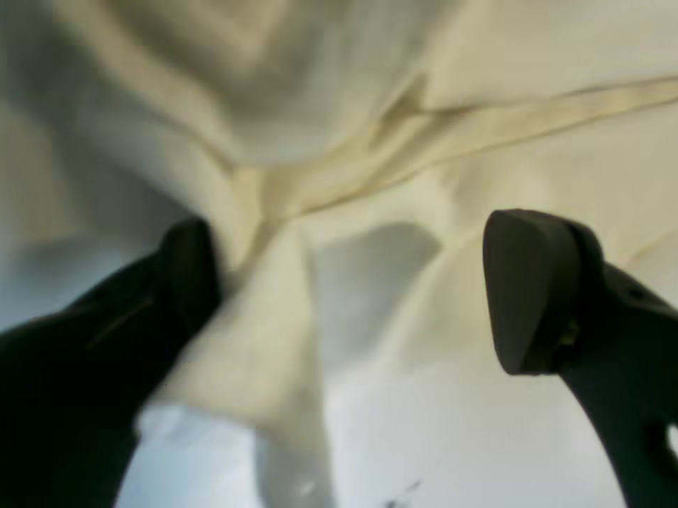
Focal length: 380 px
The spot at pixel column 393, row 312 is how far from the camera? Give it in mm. ~117 mm
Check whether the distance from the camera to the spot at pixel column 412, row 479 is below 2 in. Nope
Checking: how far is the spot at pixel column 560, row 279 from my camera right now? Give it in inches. ~2.7 in
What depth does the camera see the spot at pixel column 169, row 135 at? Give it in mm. ~92 mm
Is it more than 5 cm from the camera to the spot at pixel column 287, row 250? Yep
